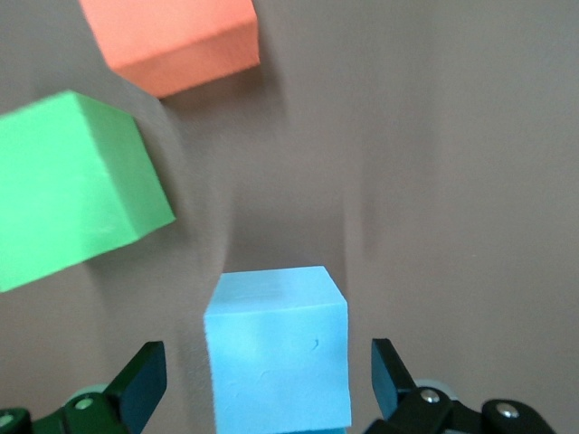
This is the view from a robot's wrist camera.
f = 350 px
Distance from the claw tips to the green block @ (81, 192) is estimated at 10 centimeters.
Using the gripper's own axes, the move from the fingertips to the orange block @ (167, 45) is 4 centimeters left, 13 centimeters up and 2 centimeters back.
To line up on the light blue block @ (276, 323), the camera view shows the gripper should go up.
